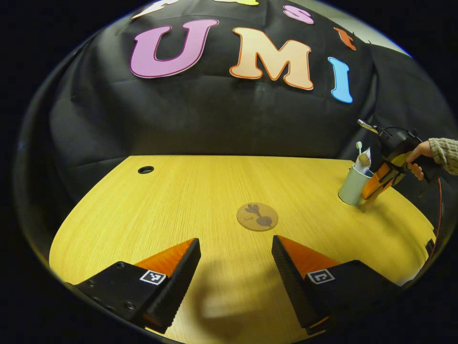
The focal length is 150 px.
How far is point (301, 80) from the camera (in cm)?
44.7
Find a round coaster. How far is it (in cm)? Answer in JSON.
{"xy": [257, 216], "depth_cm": 28.8}
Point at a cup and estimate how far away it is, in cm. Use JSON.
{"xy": [353, 186], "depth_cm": 31.7}
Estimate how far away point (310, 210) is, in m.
0.309
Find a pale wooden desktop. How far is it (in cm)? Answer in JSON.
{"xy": [199, 200], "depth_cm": 32.0}
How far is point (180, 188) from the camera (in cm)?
35.1
